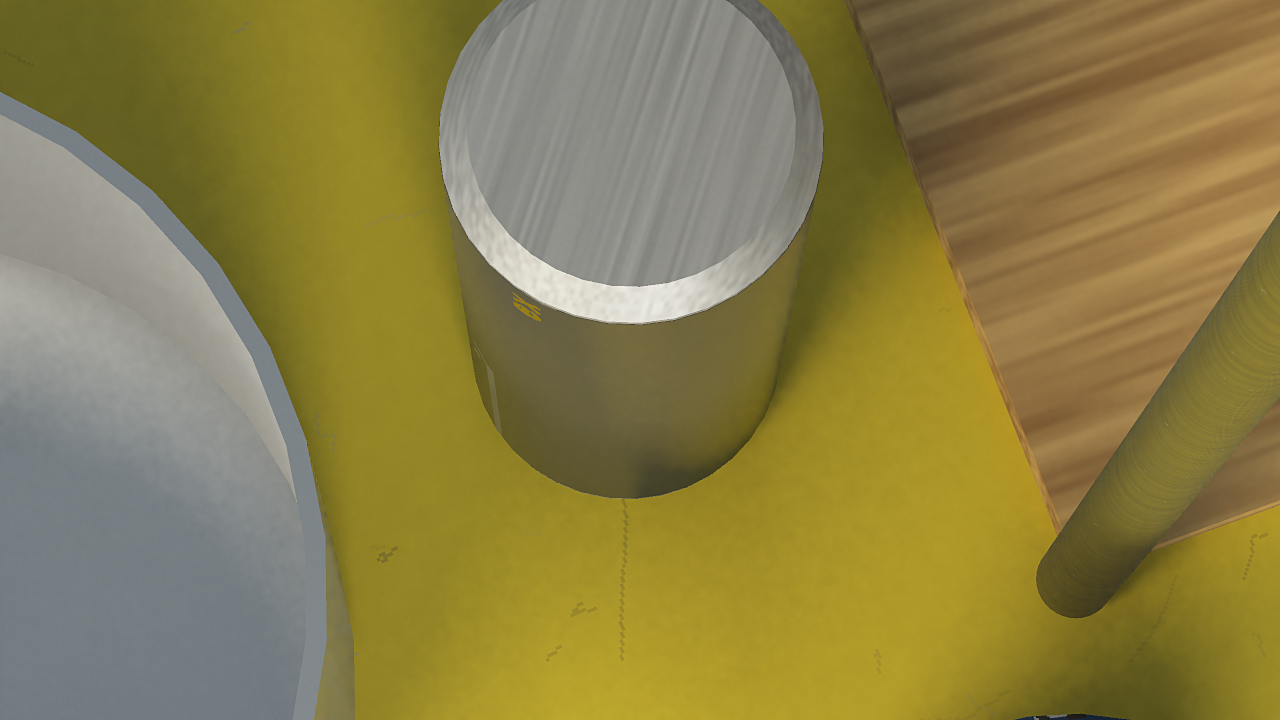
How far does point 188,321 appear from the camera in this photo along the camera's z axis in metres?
0.578

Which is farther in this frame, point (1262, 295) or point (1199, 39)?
point (1199, 39)

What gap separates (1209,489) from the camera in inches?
23.75

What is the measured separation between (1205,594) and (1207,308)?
49 mm

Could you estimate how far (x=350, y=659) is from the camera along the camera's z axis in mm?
587

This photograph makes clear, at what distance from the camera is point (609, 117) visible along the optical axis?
1.590 feet

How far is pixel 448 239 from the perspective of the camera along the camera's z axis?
24.38 inches

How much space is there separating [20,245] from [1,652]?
0.226 ft

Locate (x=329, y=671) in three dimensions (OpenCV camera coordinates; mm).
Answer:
(-46, 46, 522)

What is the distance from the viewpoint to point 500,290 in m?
0.494

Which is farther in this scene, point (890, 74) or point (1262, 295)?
point (890, 74)

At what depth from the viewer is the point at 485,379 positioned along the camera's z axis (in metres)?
0.576

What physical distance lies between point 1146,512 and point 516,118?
10.9 centimetres

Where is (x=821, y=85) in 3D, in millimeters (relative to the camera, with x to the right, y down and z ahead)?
(32, -48, 626)

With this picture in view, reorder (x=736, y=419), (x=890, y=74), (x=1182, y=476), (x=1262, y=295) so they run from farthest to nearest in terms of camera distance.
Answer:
(x=890, y=74) > (x=736, y=419) > (x=1182, y=476) > (x=1262, y=295)

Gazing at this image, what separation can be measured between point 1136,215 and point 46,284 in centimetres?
18.9

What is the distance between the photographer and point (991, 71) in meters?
0.620
